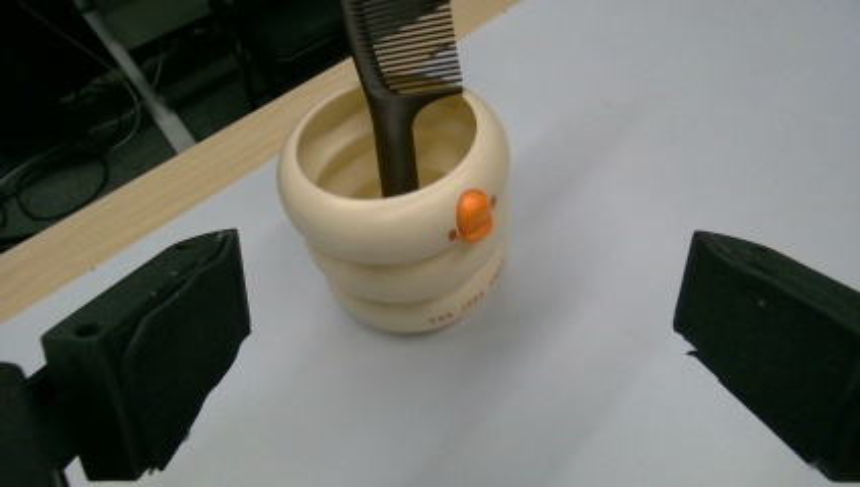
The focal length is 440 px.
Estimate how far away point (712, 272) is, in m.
0.080
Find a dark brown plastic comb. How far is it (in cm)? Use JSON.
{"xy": [402, 29], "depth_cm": 19.2}
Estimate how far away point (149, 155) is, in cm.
143.2
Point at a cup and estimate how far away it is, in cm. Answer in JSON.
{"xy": [406, 248], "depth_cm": 17.2}
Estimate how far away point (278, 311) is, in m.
0.253
